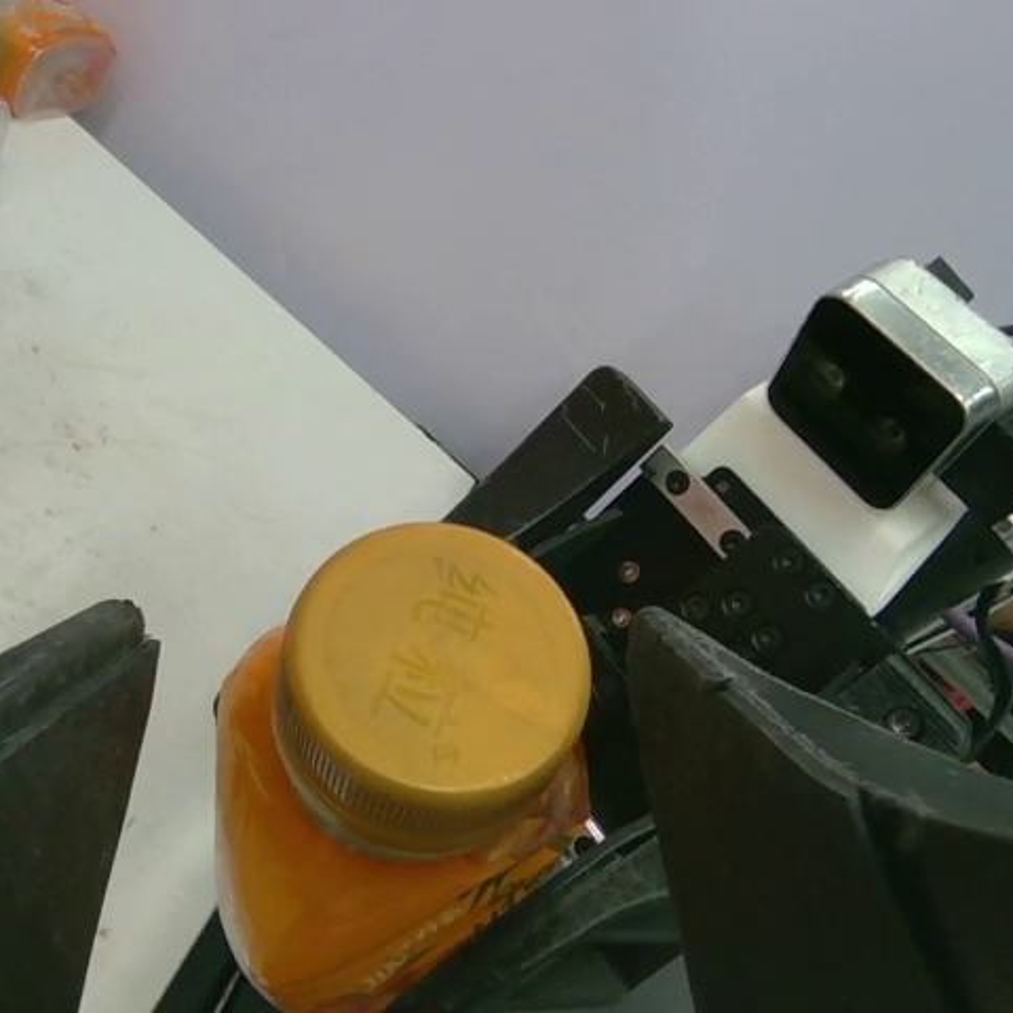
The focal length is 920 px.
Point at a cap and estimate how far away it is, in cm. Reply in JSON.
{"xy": [435, 648], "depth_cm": 11.1}
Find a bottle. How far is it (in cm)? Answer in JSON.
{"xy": [404, 705], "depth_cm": 10.7}
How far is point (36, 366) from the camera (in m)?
0.554
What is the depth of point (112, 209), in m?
0.685
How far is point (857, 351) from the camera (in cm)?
19.0
